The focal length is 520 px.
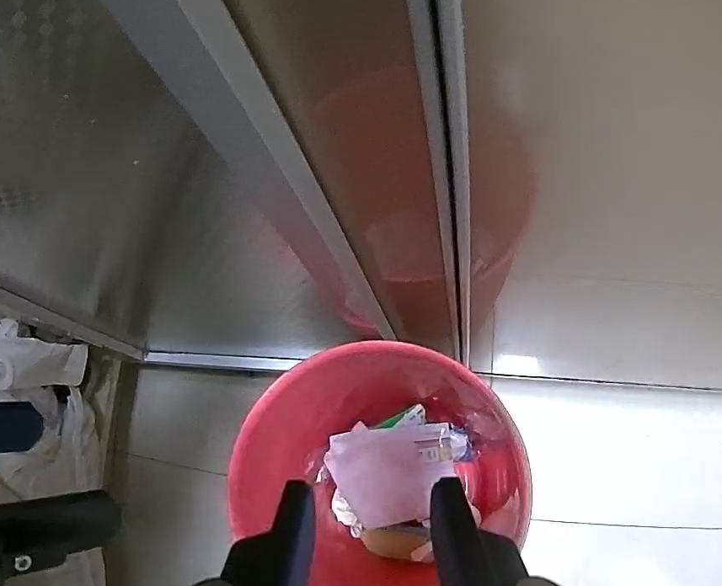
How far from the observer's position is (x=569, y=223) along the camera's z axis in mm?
186

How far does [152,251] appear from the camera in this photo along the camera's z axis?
26.0 centimetres

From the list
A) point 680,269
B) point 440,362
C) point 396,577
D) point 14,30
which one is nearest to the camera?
point 14,30

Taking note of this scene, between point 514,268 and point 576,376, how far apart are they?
0.265 metres

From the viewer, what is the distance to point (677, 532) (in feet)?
1.376

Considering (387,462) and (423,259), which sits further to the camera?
(387,462)

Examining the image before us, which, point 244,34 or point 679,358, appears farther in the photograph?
point 679,358

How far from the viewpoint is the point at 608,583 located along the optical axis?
1.371 ft

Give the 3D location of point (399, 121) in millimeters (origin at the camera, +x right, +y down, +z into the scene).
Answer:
(11, -51, 144)

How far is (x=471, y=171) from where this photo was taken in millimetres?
164

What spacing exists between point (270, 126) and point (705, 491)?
0.550 m

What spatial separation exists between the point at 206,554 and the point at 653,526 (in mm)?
494

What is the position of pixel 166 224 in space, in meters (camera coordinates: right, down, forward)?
(-0.090, -0.034, 0.225)

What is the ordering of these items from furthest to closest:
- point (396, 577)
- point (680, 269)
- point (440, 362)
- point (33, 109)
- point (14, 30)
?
1. point (396, 577)
2. point (440, 362)
3. point (680, 269)
4. point (33, 109)
5. point (14, 30)

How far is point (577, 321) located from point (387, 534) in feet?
0.875

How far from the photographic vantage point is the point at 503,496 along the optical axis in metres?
0.337

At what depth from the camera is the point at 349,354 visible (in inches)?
13.32

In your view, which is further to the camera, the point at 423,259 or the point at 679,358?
the point at 679,358

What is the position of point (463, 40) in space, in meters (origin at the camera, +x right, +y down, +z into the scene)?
(0.023, -0.060, 0.108)

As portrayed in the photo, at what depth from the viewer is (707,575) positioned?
39.4cm

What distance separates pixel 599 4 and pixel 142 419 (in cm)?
61.1

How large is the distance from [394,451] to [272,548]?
1.222 ft

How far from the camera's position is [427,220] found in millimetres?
202
